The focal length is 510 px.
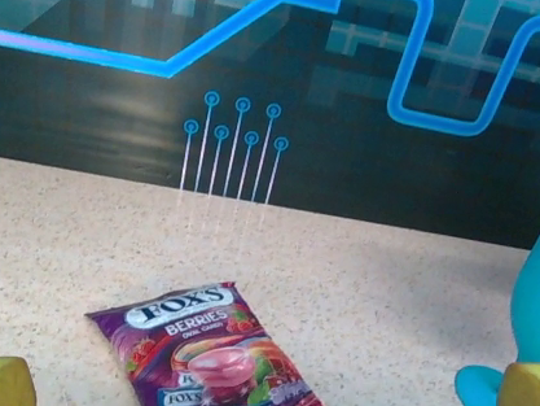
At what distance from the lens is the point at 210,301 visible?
43.2 centimetres

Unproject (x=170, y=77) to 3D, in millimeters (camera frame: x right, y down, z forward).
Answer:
(-114, -144, 574)

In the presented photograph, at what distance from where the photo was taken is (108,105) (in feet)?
1.929

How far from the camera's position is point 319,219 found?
0.652 m

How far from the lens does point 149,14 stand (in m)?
0.540

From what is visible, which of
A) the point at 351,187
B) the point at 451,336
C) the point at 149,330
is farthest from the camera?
the point at 351,187

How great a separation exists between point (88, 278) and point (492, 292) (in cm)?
45.2

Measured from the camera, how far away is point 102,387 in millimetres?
372

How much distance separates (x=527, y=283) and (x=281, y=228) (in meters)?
0.293

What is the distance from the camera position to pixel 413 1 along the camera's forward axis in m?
0.543

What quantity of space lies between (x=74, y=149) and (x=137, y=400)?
35.2 cm

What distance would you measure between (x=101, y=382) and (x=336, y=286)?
26.2 centimetres

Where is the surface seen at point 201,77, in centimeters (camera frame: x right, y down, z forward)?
(-7.9, -14.4, 57.5)

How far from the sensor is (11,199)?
1.786ft

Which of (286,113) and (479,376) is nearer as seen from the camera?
(479,376)

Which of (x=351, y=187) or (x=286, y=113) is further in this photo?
(x=351, y=187)

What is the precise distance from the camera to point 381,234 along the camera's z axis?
2.156 ft

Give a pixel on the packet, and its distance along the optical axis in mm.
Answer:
(213, 372), 371 mm
